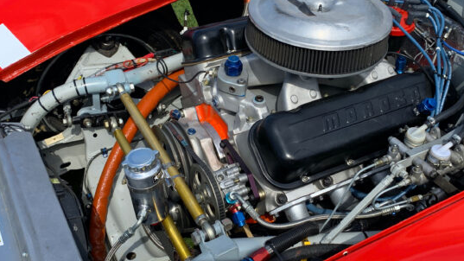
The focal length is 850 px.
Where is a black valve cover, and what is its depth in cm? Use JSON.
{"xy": [335, 130], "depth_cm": 200.2}
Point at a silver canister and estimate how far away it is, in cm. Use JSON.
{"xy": [146, 183], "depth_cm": 185.7}
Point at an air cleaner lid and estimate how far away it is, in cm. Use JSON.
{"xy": [320, 15], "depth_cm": 202.3}
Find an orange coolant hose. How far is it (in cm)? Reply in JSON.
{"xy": [112, 171], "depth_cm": 224.8}
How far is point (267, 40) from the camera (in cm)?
200.5
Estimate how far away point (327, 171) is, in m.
2.03
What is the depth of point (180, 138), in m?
2.16
